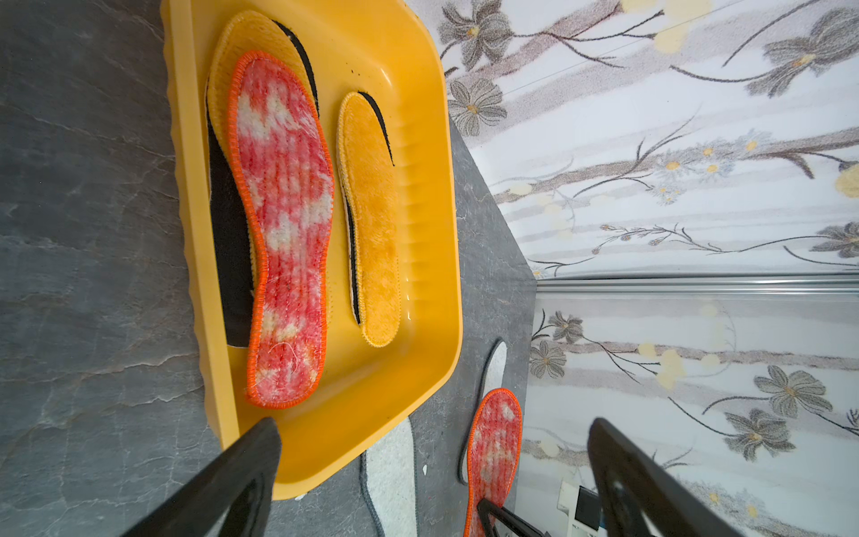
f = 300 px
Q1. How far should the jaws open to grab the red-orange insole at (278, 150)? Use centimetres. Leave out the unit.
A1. 5.5

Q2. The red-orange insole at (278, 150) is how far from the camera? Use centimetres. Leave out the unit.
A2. 20.9

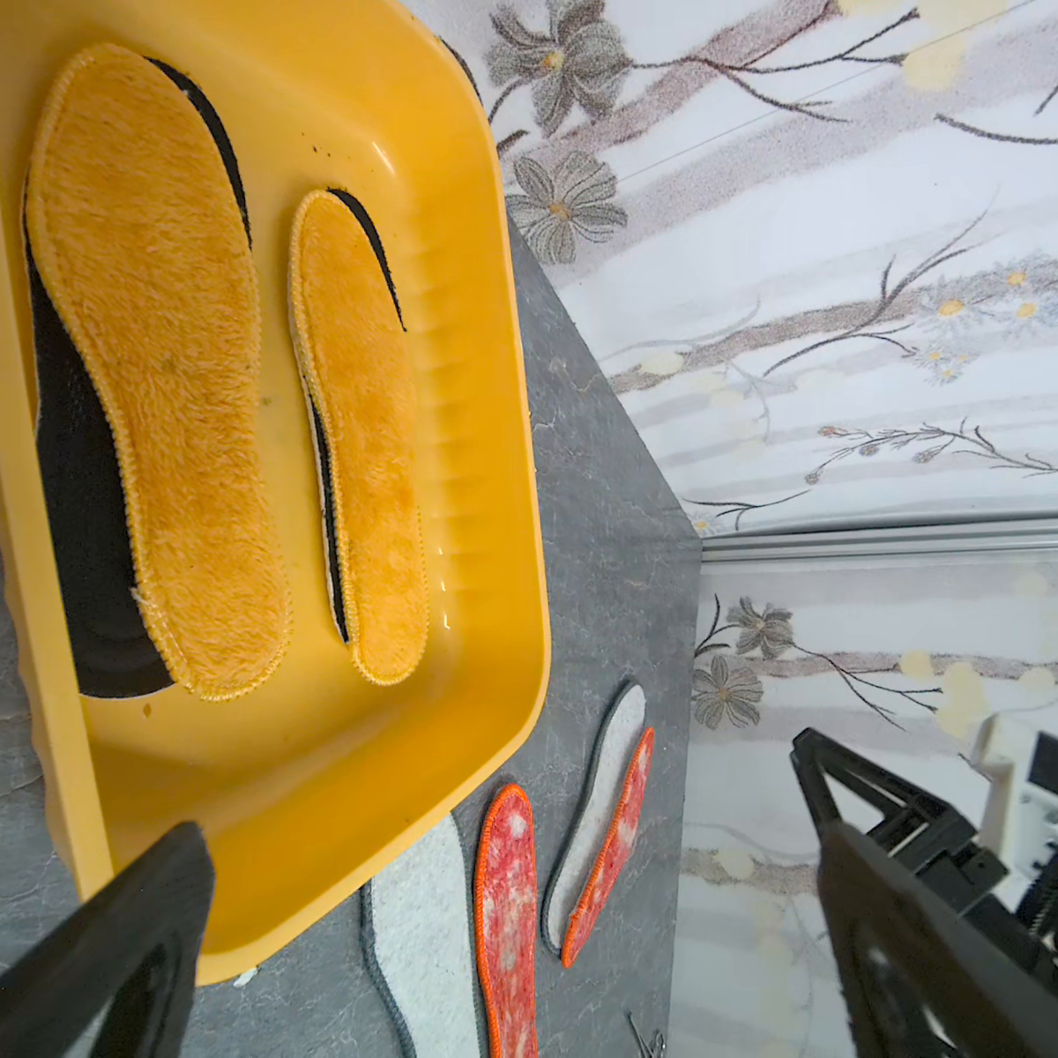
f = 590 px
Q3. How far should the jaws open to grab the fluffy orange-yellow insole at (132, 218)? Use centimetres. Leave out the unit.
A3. 6.2

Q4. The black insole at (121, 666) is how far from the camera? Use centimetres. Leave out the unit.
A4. 21.0

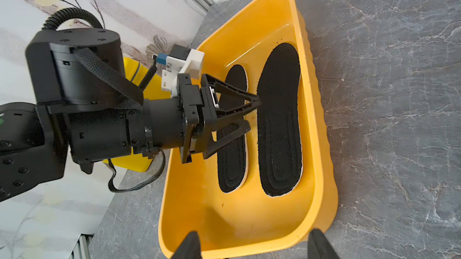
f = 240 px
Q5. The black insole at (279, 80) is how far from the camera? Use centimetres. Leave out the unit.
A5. 37.1

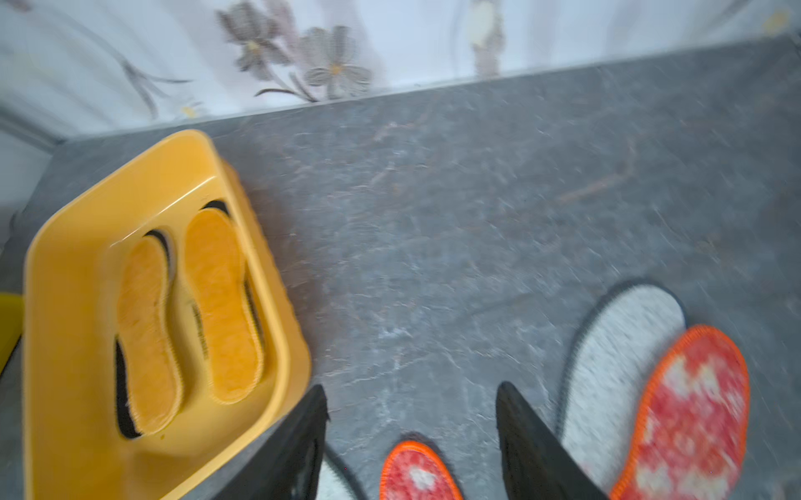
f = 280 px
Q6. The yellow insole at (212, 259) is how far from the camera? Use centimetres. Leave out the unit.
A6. 33.2

